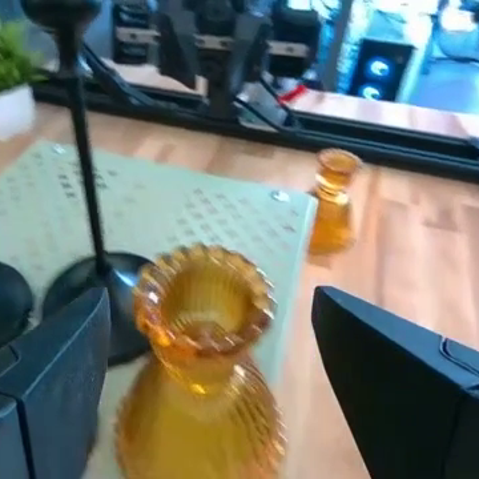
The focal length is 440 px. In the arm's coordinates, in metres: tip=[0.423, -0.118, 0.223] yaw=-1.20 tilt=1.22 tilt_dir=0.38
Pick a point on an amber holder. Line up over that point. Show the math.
Amber holder: at (196, 353)
Where the gripper would land: (220, 337)
Error right in the image ≈ -0.007 m
Error up in the image ≈ -0.006 m
Image right, in the arm's axes = (cos(yaw), sin(yaw)) = (cos(-1.20), sin(-1.20)) = (0.362, -0.932)
Image up, in the arm's axes = (-sin(yaw), cos(yaw)) = (0.932, 0.362)
Move = error right × image right + error up × image up = -0.007 × (0.362, -0.932) + (-0.006) × (0.932, 0.362) = (-0.008, 0.004) m
Goal = tip + move = (0.423, -0.118) + (-0.008, 0.004) = (0.415, -0.114) m
Length of the move = √((-0.008)² + 0.004²) = 0.009 m
Lined up before moving (within 0.02 m)? 0.009 < 0.02, so yes
